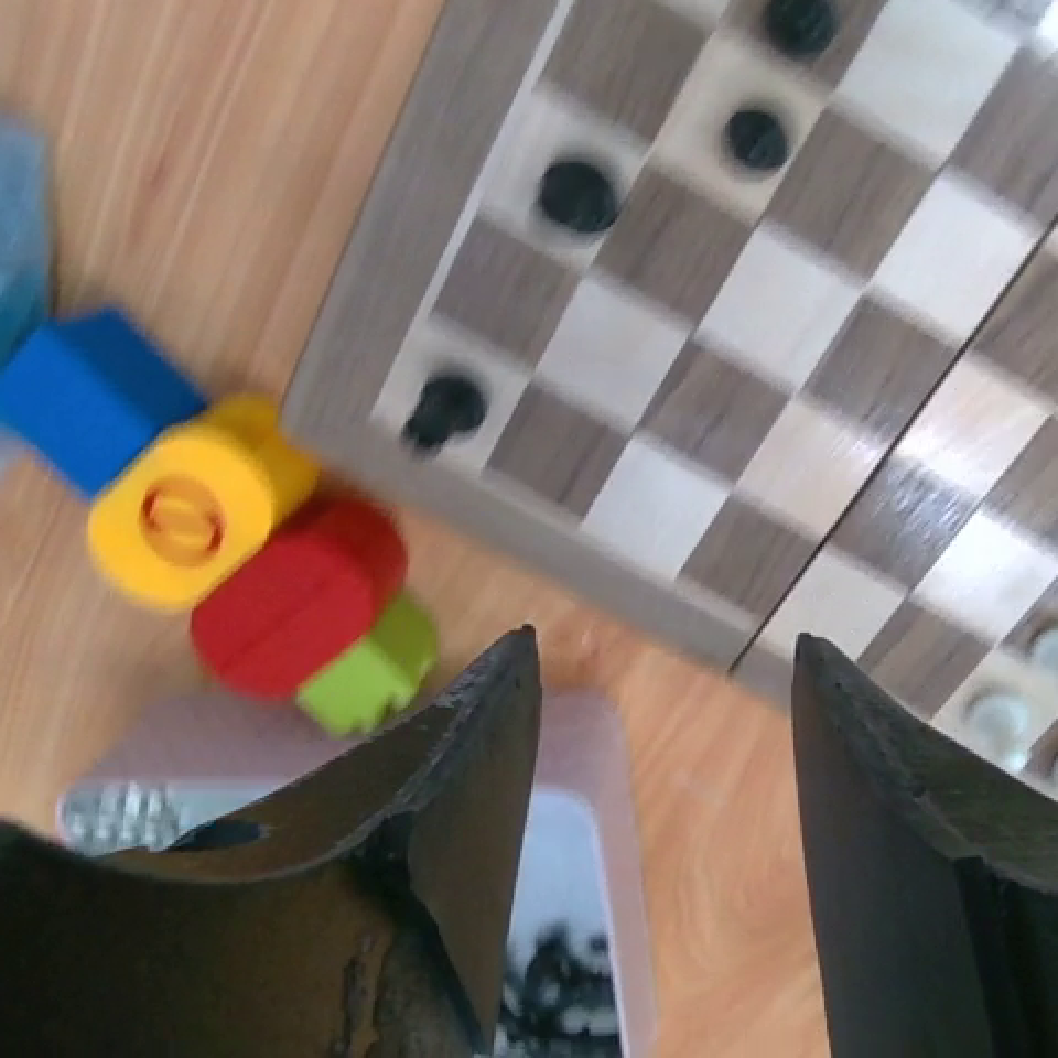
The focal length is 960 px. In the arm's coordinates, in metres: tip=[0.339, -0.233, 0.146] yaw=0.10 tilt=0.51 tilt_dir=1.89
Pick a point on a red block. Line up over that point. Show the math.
Red block: at (289, 611)
Where the gripper would land: (715, 447)
Gap right in the image: about -0.120 m
Gap up in the image: about -0.052 m
Image right, in the arm's axes = (cos(yaw), sin(yaw)) = (cos(0.10), sin(0.10)) = (0.995, 0.100)
Image up, in the arm's axes = (-sin(yaw), cos(yaw)) = (-0.100, 0.995)
Move = gap right * image right + gap up * image up = -0.120 * (0.995, 0.100) + (-0.052) * (-0.100, 0.995) = (-0.114, -0.064) m
Goal = tip + move = (0.339, -0.233) + (-0.114, -0.064) = (0.225, -0.297) m
Length of the move = sqrt((-0.114)^2 + (-0.064)^2) = 0.131 m
Lined up before moving (within 0.02 m)? 0.131 >= 0.02, so no
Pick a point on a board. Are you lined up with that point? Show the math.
Board: at (900, 362)
Where the gripper would land: (715, 447)
Gap right in the image: about 0.045 m
Gap up in the image: about 0.025 m
Image right, in the arm's axes = (cos(yaw), sin(yaw)) = (cos(0.10), sin(0.10)) = (0.995, 0.100)
Image up, in the arm's axes = (-sin(yaw), cos(yaw)) = (-0.100, 0.995)
Move = gap right * image right + gap up * image up = 0.045 * (0.995, 0.100) + 0.025 * (-0.100, 0.995) = (0.042, 0.029) m
Goal = tip + move = (0.339, -0.233) + (0.042, 0.029) = (0.381, -0.204) m
Length of the move = sqrt(0.042^2 + 0.029^2) = 0.051 m
Lined up (within 0.02 m)? 0.051 >= 0.02, so no
